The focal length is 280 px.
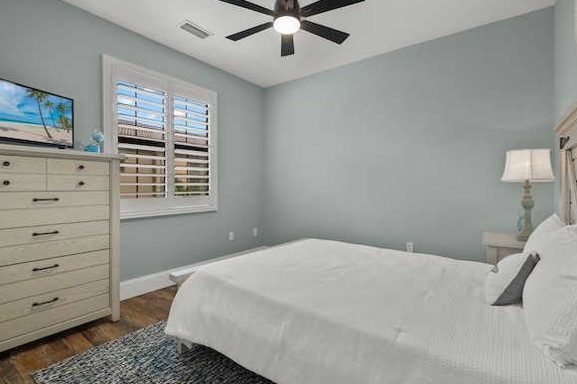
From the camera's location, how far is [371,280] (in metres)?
1.70

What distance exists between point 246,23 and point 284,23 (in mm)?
778

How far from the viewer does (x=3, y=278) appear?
1799mm

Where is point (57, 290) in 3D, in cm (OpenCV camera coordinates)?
(-166, 71, 204)

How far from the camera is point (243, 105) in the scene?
13.7ft

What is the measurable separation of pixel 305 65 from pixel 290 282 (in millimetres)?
2977

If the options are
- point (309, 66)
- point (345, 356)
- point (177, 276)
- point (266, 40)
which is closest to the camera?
point (345, 356)

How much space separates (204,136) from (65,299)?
2220 mm

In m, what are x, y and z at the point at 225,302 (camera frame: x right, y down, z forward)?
(-0.35, 0.61, 1.58)

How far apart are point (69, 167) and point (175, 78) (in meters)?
1.65

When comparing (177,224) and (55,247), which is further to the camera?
(177,224)

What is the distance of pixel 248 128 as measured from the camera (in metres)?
4.28

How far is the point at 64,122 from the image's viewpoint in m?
2.31

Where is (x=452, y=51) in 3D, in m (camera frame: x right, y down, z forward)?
(1.70, -1.46, 2.96)

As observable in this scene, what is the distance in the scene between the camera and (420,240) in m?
3.16

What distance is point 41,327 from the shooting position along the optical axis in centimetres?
197

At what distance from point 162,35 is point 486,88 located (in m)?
3.31

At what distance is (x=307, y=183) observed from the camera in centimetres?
407

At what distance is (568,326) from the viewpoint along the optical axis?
0.87m

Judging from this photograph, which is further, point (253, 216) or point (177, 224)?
point (253, 216)

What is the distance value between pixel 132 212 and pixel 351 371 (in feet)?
8.59

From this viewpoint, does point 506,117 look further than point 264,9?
Yes

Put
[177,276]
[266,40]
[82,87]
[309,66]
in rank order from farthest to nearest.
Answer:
[309,66]
[266,40]
[82,87]
[177,276]
